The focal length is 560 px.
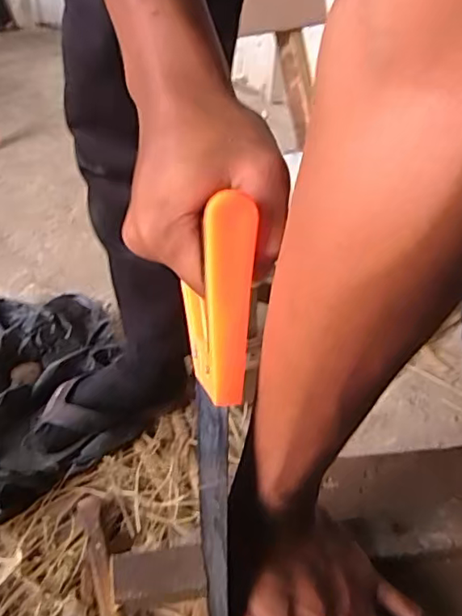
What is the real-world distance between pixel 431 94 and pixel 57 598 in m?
0.581

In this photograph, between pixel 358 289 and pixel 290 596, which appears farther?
pixel 290 596

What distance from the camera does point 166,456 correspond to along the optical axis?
70.0 cm

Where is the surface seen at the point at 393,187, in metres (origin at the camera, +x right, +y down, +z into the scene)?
(0.048, -0.035, 0.178)

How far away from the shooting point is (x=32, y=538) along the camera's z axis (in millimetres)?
597

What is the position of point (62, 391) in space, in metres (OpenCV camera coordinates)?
(-0.229, 0.114, 0.730)

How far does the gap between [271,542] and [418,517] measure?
121mm

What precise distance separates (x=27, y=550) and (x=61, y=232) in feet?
2.417

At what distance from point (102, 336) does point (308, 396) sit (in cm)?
65.9

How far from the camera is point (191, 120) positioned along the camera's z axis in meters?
0.274

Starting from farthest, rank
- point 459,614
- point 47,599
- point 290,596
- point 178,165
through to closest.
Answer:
point 47,599 → point 459,614 → point 290,596 → point 178,165

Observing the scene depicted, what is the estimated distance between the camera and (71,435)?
0.678 m

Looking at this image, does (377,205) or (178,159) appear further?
(178,159)

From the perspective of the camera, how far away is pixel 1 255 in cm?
110.0

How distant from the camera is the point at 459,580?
0.361 metres

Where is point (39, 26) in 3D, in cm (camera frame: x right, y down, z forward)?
(-79.4, -114.3, 233.9)

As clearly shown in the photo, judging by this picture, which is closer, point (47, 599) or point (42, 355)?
point (47, 599)

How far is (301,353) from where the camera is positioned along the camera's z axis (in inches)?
9.18

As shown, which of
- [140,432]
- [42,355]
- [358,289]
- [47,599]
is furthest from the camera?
[42,355]

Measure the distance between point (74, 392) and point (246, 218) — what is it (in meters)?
0.537

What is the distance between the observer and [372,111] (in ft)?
0.577

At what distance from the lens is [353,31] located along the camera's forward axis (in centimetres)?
17.4

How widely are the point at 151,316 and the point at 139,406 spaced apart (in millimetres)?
130
